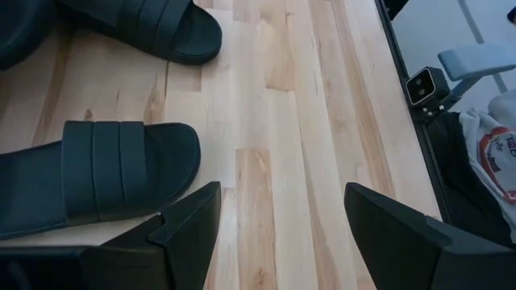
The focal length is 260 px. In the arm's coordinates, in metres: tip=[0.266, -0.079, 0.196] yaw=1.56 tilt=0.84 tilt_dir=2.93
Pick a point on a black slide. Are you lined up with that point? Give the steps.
Black slide: at (105, 176)
Spot straight below the gripper: (230, 246)
Offset right in the picture ≈ -0.121 m
Offset up in the picture ≈ 0.048 m
Picture right, in the arm's axes = (cos(yaw), sin(yaw)) = (cos(1.56), sin(1.56)) = (0.011, 1.000)
Picture up, in the arm's axes = (-sin(yaw), cos(yaw)) = (-1.000, 0.011)
Move = offset right × picture right + offset up × picture up = -0.121 × (0.011, 1.000) + 0.048 × (-1.000, 0.011) = (-0.049, -0.120) m
Target = tip + move = (0.266, -0.079) + (-0.049, -0.120) = (0.217, -0.199) m
Distance to move = √((-0.049)² + (-0.120)²) = 0.130 m
Lined up (within 0.02 m)? 0.130 ≥ 0.02, so no
